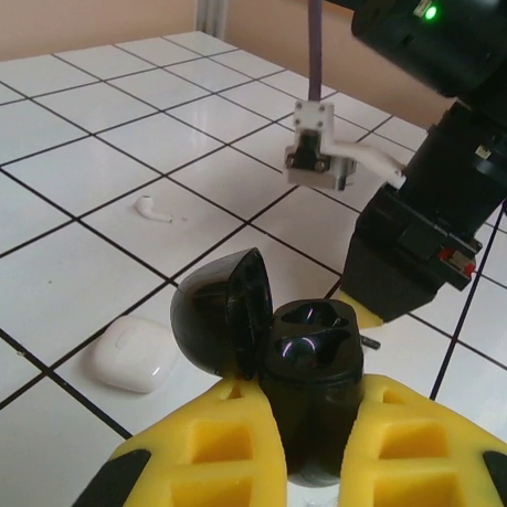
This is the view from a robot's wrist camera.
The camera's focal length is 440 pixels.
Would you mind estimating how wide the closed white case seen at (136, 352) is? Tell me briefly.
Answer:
About 0.046 meters.
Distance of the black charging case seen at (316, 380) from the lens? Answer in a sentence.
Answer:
It's 0.077 meters away.
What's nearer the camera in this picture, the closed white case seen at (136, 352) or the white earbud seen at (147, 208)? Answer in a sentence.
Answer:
It looks like the closed white case is nearer.
